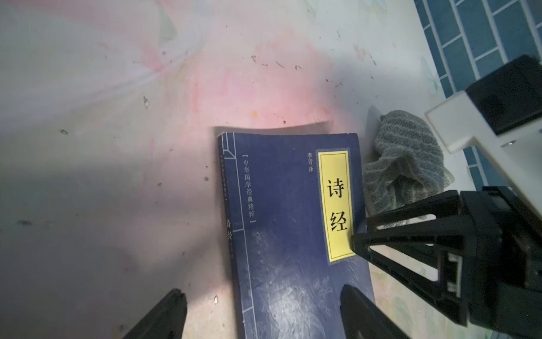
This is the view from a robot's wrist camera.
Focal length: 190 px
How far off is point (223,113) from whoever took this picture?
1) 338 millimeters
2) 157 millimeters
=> 2)
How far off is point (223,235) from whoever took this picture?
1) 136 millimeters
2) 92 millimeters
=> 1)
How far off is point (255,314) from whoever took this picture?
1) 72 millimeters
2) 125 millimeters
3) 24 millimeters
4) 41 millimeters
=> 2)
